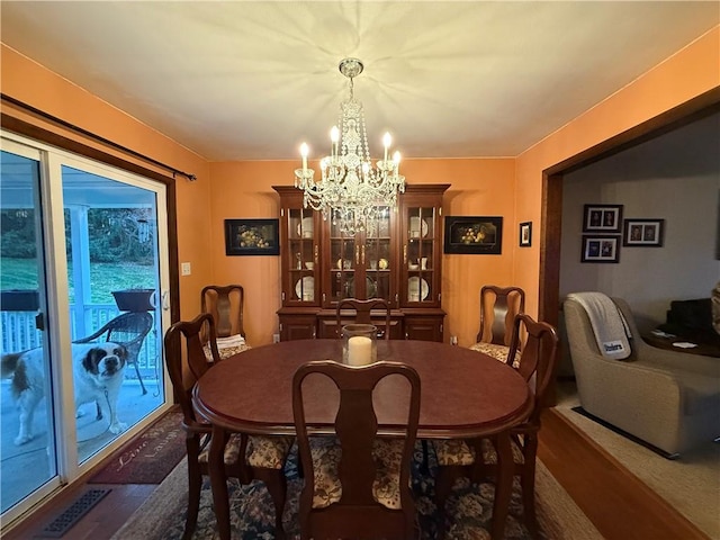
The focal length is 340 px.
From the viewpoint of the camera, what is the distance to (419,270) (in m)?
3.46

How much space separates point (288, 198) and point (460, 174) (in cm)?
182

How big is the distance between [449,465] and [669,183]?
393cm

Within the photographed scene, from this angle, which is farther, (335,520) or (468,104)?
(468,104)

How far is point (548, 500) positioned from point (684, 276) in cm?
327

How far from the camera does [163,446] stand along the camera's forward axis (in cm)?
244

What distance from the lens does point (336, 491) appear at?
1.33 metres

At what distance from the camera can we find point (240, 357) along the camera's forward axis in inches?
81.0

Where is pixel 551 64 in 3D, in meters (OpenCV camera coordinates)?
(1.01, -1.08, 1.77)

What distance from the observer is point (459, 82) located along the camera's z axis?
6.44 feet

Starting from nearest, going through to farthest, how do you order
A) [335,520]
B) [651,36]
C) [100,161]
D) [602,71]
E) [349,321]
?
1. [335,520]
2. [651,36]
3. [602,71]
4. [100,161]
5. [349,321]

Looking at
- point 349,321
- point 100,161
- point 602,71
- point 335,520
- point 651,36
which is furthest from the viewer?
point 349,321

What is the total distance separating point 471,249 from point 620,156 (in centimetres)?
168

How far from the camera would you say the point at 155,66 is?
1.81 metres

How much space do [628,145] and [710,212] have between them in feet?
8.36

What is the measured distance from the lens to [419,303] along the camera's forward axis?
3436 mm

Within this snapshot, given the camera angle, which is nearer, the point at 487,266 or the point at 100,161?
the point at 100,161

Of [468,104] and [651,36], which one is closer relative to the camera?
[651,36]

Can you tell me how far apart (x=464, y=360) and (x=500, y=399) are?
0.52m

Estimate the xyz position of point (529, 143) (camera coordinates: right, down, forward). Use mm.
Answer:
(1550, -1159, 3088)

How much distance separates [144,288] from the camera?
2.86m

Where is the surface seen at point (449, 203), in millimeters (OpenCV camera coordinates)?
(959, -718, 3615)

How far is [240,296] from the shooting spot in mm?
3637
